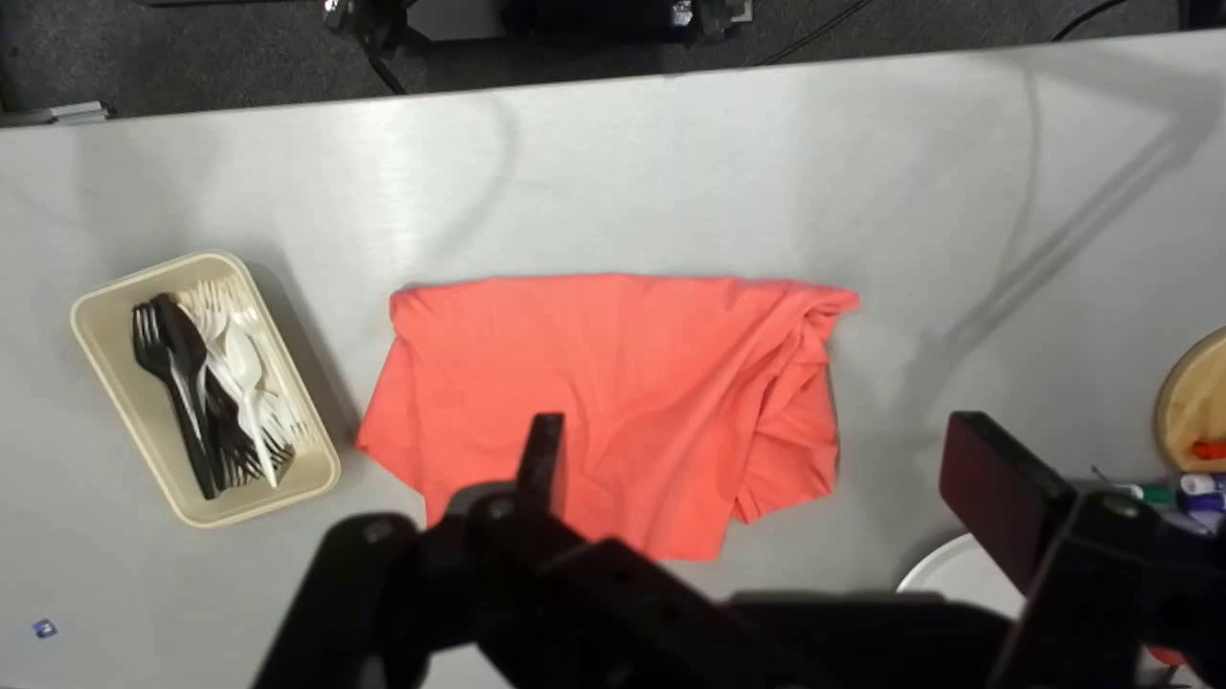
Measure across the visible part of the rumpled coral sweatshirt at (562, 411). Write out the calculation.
Actual span ≈ 41.1 cm
Edges: (370, 402), (837, 426)
Span in pixels = √((837 − 370)² + (426 − 402)²) = 468 px
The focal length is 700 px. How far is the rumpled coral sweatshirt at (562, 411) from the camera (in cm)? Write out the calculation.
Depth = focal length × actual span / span in pixels = 700 × 41.1 / 468 = 61.5 cm
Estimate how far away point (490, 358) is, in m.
0.60
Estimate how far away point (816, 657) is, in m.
0.09
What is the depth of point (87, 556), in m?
0.67
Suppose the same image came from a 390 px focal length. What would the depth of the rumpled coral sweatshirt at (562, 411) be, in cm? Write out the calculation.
Depth = focal length × actual span / span in pixels = 390 × 41.1 / 468 = 34.2 cm
